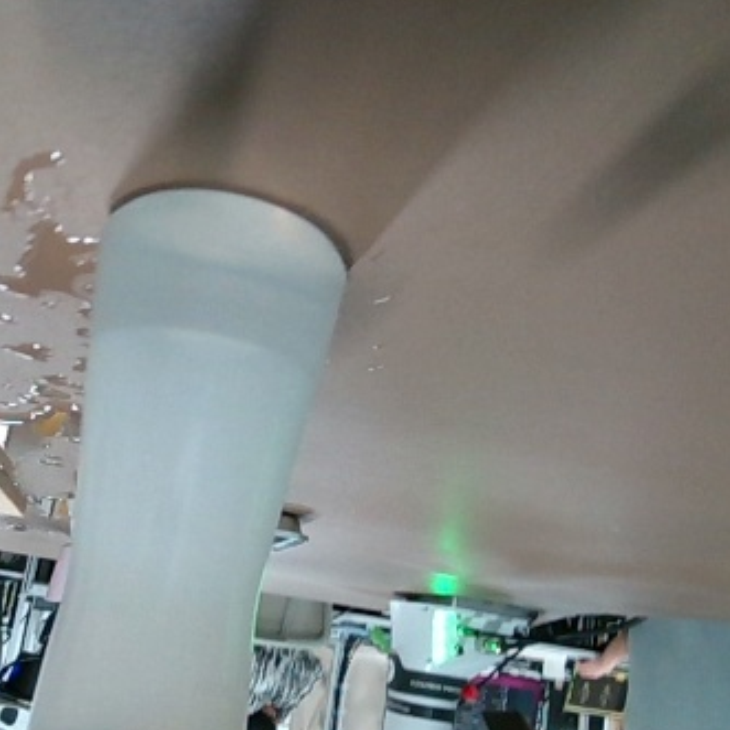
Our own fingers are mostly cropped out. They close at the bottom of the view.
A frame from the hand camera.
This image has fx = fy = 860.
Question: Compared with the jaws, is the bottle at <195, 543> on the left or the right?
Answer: Going by the photo, left.

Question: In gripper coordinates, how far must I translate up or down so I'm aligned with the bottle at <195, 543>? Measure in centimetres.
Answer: It's 2.4 centimetres up.

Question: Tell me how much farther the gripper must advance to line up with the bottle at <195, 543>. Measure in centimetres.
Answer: Roughly 4.2 centimetres ahead of the tips.

